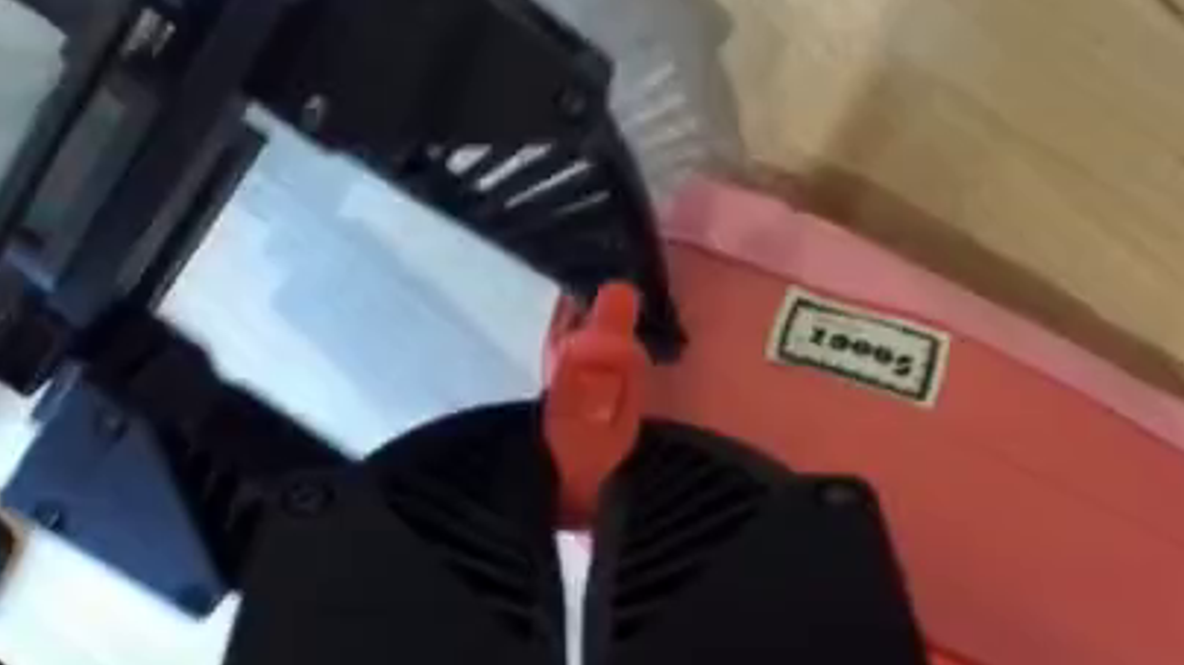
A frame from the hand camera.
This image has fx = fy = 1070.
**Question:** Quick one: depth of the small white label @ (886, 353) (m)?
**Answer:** Approximately 0.233 m.

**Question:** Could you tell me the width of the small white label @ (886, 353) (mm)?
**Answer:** Approximately 16 mm.

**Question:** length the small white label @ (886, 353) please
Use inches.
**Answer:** Approximately 1.5 in.

